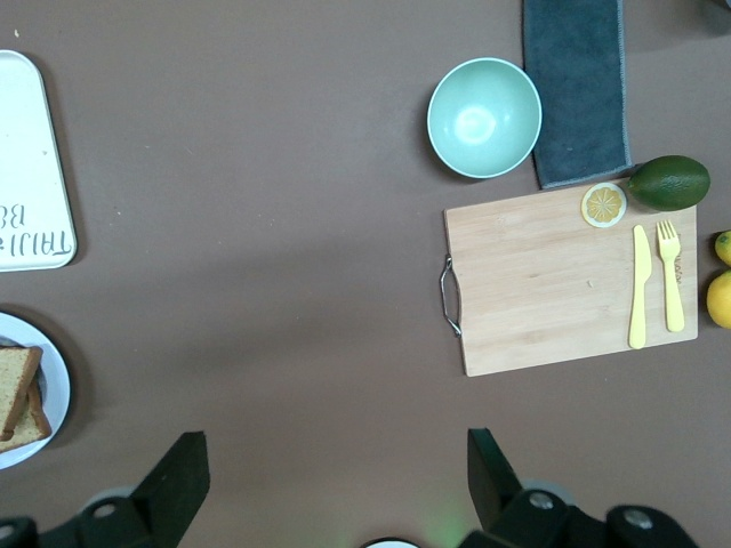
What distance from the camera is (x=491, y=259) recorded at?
1.905 ft

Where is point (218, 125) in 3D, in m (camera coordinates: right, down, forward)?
(-0.187, -0.189, 0.552)

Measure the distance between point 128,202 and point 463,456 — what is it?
0.582 meters

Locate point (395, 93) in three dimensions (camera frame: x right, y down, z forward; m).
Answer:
(0.034, -0.228, 0.549)

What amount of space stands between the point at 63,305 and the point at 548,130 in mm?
683

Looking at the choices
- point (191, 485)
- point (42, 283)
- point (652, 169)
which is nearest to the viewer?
point (191, 485)

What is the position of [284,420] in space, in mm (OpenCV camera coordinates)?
(-119, 208, 634)

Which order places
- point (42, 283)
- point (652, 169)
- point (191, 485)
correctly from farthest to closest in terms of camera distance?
point (42, 283) > point (652, 169) > point (191, 485)

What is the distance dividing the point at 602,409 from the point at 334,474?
0.404 metres

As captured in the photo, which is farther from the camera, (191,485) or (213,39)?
(213,39)

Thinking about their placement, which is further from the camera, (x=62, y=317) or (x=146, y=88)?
(x=62, y=317)

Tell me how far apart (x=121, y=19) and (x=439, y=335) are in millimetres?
561

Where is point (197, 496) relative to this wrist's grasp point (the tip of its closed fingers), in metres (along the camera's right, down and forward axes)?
(-0.044, 0.010, -0.024)

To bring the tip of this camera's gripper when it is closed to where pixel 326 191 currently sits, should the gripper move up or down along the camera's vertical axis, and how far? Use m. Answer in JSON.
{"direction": "up", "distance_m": 0.169}

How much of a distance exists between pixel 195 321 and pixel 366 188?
0.960ft

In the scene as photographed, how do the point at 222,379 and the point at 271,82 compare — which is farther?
the point at 222,379

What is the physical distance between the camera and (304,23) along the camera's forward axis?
53.1cm

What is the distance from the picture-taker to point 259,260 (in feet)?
1.926

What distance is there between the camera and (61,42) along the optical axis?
531mm

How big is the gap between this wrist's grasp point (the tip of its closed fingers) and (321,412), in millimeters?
491

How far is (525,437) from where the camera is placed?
643mm

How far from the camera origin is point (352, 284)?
1.955 feet

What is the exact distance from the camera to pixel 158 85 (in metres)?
0.542

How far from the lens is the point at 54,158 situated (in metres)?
0.555

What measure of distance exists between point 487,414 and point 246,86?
0.550 m

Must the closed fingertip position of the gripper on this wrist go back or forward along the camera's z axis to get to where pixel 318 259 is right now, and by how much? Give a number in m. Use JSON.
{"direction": "forward", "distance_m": 0.424}

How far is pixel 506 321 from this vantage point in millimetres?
599
